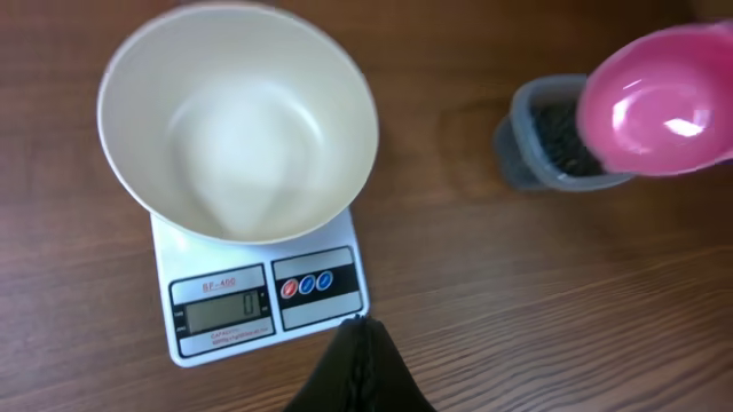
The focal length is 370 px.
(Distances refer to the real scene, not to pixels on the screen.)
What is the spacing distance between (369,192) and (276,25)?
0.17 metres

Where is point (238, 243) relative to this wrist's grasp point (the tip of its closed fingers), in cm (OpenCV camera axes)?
(-7.2, -1.3, 11.5)

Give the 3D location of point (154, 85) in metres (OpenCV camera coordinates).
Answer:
(-0.142, -0.081, 0.245)

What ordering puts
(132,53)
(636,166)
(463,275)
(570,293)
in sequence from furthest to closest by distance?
(570,293), (463,275), (132,53), (636,166)

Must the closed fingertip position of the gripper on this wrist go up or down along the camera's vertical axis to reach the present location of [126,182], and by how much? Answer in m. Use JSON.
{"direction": "up", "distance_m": 0.047}

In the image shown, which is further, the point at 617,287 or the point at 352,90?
the point at 617,287

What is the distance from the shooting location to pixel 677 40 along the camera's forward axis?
18.2 centimetres

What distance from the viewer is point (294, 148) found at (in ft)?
0.99

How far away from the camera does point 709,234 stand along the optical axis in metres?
0.50

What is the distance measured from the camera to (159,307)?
0.918 feet

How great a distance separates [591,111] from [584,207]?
0.901 ft

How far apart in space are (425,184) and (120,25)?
1.046 ft

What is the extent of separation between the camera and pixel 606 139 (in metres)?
0.21

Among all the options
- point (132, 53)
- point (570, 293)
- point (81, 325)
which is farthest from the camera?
point (570, 293)

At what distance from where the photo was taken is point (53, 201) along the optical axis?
27.7cm

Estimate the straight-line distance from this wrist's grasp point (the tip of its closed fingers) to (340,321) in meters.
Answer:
0.22

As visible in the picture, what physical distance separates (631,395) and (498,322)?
0.581ft

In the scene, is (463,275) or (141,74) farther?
(463,275)

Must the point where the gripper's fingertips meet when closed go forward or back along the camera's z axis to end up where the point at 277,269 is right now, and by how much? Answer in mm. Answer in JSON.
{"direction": "forward", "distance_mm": 197}

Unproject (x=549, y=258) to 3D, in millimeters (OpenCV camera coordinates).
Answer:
(200, 56, 407)

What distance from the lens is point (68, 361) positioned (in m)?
0.25

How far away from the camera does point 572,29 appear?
0.53 metres

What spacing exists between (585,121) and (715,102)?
0.182 feet

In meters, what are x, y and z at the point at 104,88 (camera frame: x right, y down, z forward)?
(-0.149, -0.067, 0.209)

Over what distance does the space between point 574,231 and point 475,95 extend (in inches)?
7.71

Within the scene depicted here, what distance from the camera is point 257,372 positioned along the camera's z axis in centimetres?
28.8

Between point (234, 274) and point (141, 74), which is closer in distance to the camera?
point (141, 74)
